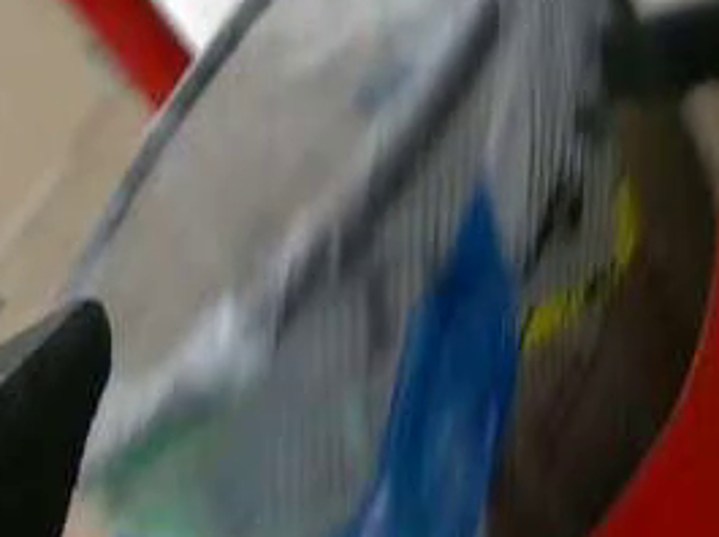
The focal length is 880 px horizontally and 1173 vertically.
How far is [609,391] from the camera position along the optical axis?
234 millimetres

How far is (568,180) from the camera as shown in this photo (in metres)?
0.221

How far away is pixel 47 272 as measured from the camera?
1349 millimetres

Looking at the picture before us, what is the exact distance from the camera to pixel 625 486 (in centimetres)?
23.9

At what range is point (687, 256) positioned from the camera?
9.73 inches

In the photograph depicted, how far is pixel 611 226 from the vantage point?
0.760 ft
